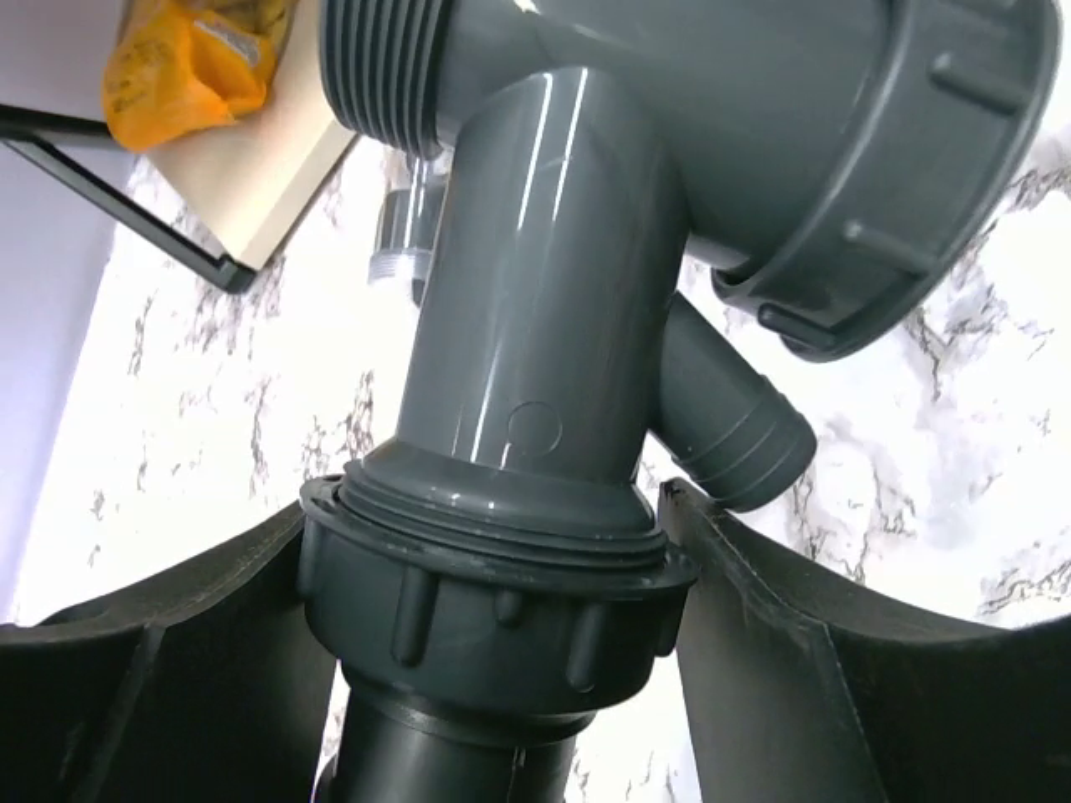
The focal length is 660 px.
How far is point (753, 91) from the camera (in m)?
0.097
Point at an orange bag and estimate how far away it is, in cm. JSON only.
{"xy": [191, 66], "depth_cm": 41.8}
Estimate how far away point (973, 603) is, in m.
0.271
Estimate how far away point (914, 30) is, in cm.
9.3
